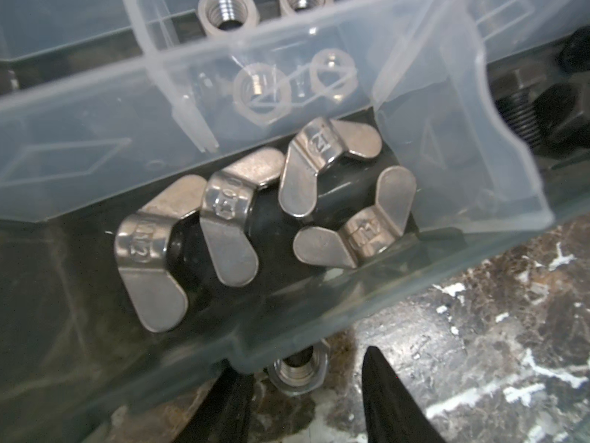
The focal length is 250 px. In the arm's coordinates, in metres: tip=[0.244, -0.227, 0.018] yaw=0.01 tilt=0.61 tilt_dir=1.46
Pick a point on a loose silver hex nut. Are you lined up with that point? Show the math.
Loose silver hex nut: at (298, 373)
Where the gripper would land if lowered vertically: (304, 359)
Error right in the picture ≈ -0.002 m
Error up in the picture ≈ -0.005 m
Picture right, in the arm's axes = (cos(yaw), sin(yaw)) = (cos(0.01), sin(0.01)) = (1.000, 0.010)
Picture up, in the arm's axes = (-sin(yaw), cos(yaw)) = (-0.010, 1.000)
Move = error right × picture right + error up × picture up = -0.002 × (1.000, 0.010) + (-0.005) × (-0.010, 1.000) = (-0.002, -0.005) m
New position = tip + move = (0.244, -0.227) + (-0.002, -0.005) = (0.242, -0.232) m
Distance to move = √((-0.002)² + (-0.005)²) = 0.005 m
Lined up (within 0.02 m)? 0.005 < 0.02, so yes
